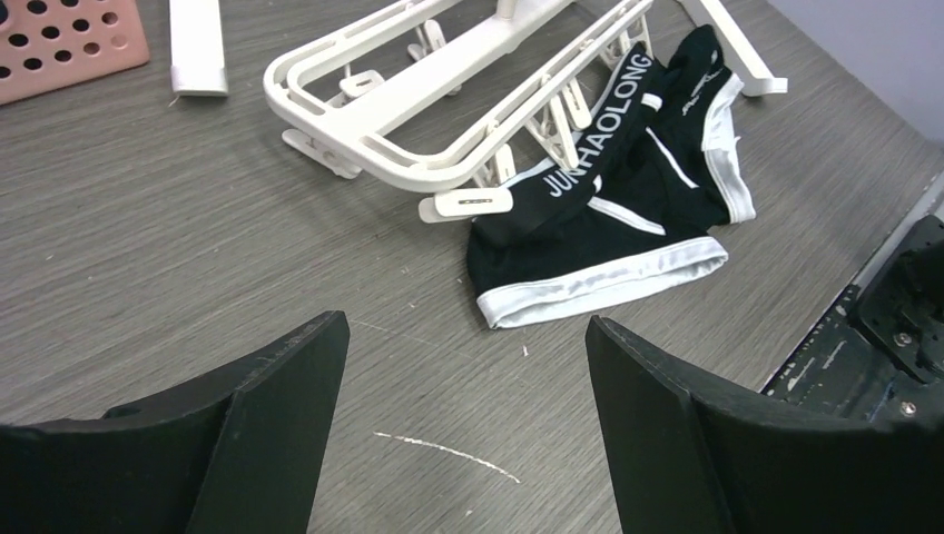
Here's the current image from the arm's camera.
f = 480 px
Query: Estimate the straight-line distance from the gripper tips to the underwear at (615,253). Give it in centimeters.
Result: 20.9cm
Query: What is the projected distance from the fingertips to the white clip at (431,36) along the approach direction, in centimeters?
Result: 27.7cm
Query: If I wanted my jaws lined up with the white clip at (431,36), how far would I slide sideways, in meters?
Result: 0.027m to the left
